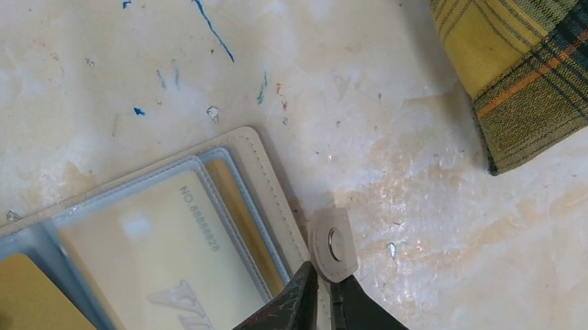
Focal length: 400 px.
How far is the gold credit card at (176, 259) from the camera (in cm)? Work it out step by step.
Physical size ≈ 5.3 cm
Edge pixels: (101, 303), (228, 230)
Size in pixels = √((228 − 101)² + (303 − 230)²) = 146 px
Distance from the camera = focal length × physical size ÷ size in pixels = 400 × 5.3 ÷ 146 = 14.5 cm
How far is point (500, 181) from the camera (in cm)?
15.7
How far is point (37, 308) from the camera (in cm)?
13.3
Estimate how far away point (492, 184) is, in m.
0.157
